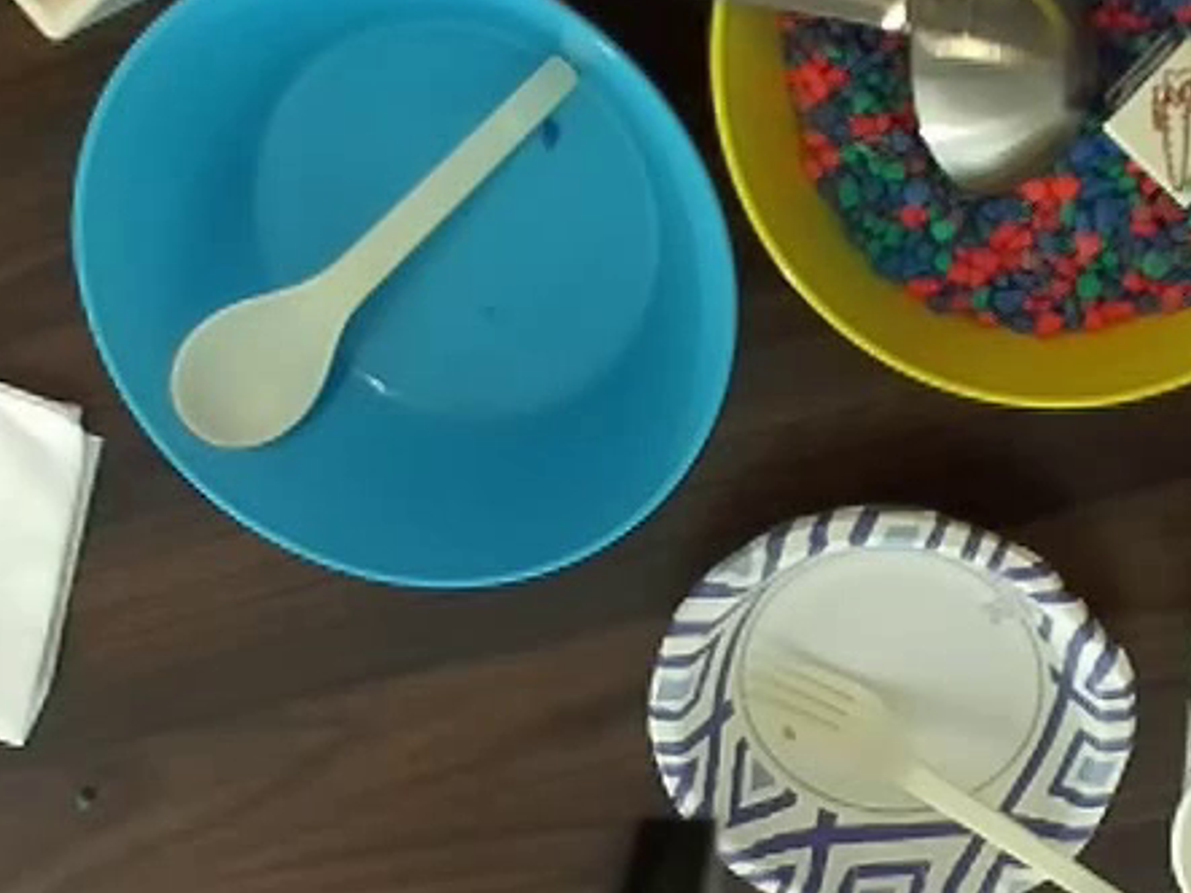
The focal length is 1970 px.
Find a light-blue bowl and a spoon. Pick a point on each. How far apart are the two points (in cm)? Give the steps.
Light-blue bowl: pixel (496, 439), depth ≈ 59.5 cm
Spoon: pixel (256, 353), depth ≈ 55.9 cm
Offset in the image plane ≈ 6.4 cm
Depth offset = 59.5 − 55.9 = 3.6 cm
Total distance = √(offset in the image plane² + depth offset²) = √(6.4² + 3.6²) = 7.3 cm
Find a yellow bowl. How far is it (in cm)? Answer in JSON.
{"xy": [1057, 372], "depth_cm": 53.3}
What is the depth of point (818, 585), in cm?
62.4
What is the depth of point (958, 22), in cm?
48.2
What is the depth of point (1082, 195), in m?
0.52
